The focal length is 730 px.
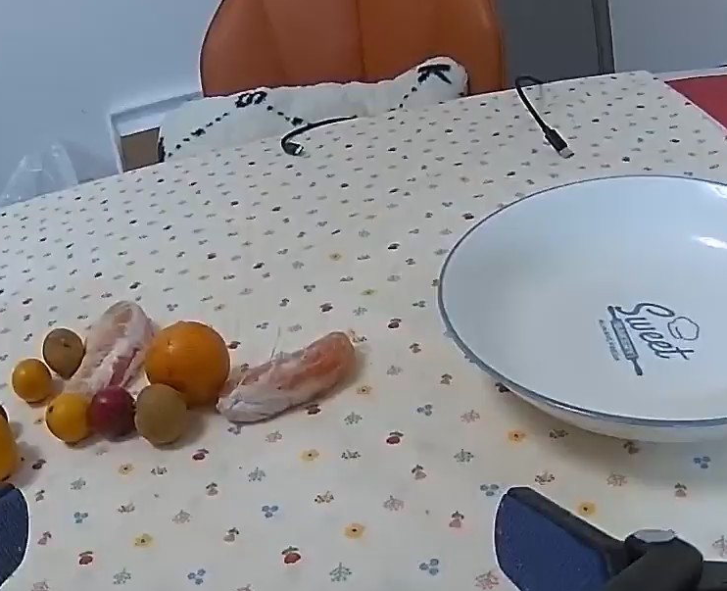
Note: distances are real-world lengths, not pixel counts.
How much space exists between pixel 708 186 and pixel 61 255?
18.78 inches

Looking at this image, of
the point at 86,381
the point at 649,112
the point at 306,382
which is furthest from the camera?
the point at 649,112

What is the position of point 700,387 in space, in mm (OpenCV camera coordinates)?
(150, 39, 299)

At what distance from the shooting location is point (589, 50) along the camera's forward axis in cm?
190.0

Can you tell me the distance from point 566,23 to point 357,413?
5.926ft

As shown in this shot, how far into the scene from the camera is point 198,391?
343 mm

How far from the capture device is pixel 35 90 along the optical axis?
1802 mm

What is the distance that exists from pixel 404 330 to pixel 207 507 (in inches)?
5.65

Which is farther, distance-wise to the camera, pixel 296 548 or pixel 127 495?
pixel 127 495

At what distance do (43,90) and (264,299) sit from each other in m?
1.679

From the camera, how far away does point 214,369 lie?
34.4 centimetres

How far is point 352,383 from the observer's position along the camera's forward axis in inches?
13.97

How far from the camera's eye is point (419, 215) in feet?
1.633

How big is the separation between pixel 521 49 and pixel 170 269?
1.637m

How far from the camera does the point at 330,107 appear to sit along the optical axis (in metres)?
1.020

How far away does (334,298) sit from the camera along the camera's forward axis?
42.6cm

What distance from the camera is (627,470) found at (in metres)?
0.276

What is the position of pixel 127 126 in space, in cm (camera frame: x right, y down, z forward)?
(-62.0, -45.6, 185.2)

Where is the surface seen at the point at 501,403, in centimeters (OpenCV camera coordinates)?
(6.2, 4.8, 32.4)

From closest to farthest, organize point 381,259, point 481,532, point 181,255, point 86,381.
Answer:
point 481,532
point 86,381
point 381,259
point 181,255

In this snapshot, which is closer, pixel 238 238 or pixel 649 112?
pixel 238 238

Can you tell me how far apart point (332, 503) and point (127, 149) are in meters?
1.724

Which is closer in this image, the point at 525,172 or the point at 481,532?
the point at 481,532
